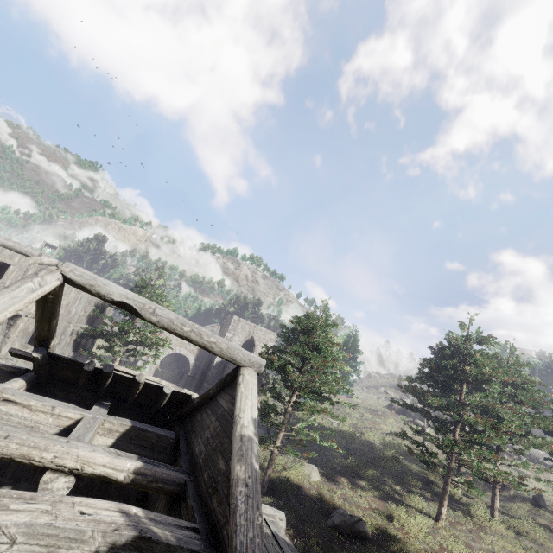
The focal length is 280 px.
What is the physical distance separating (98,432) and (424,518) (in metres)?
18.2

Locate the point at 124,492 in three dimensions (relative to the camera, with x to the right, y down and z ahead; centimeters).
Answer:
(-506, 722, 923)

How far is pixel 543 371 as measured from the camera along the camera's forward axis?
6162 centimetres

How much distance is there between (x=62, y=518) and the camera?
139 inches

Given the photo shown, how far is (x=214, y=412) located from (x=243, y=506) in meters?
3.38

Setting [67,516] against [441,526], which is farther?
[441,526]

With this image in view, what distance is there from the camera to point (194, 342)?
258 inches

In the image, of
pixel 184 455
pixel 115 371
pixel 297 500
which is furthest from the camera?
pixel 297 500

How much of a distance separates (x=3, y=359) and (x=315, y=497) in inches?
589

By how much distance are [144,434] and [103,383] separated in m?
2.03

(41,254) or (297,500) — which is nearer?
(297,500)

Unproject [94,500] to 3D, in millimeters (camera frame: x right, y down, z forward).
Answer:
(-2631, 3244, 4000)

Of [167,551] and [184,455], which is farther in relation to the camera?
[184,455]

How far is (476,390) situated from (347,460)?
1038cm

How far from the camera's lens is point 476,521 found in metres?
16.9

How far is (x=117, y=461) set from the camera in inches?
216

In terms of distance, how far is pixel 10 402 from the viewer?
660 cm

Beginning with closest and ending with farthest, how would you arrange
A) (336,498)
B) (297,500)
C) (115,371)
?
(115,371) → (297,500) → (336,498)

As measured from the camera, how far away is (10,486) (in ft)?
26.8

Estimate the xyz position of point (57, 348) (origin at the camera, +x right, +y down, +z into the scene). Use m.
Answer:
(-12.45, 4.10, 15.71)

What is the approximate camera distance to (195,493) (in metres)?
5.40

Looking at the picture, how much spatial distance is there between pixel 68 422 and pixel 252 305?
62.6m

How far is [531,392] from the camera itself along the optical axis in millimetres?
18188
